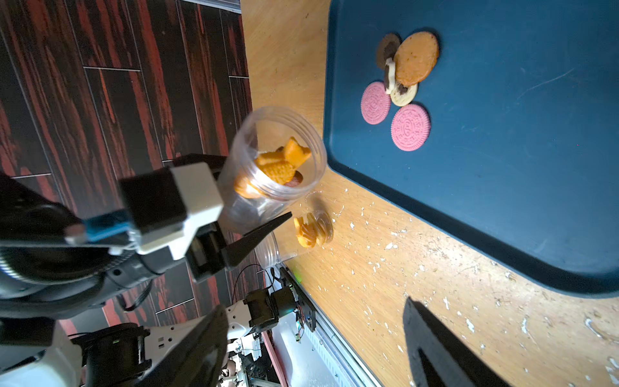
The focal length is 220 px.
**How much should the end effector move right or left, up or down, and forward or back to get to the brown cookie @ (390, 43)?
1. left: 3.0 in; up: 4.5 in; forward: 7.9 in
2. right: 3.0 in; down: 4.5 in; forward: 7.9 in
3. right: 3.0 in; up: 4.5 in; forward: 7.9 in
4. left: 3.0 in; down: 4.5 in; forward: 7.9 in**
3

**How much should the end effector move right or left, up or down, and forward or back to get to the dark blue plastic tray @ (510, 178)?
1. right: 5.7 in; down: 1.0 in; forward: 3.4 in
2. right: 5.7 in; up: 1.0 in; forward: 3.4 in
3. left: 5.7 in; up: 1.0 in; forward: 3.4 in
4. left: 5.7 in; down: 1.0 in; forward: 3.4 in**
2

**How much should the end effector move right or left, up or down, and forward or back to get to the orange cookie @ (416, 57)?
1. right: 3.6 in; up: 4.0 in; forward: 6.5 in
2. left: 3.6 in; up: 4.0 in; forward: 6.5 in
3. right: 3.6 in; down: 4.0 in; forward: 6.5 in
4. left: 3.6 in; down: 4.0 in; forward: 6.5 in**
1

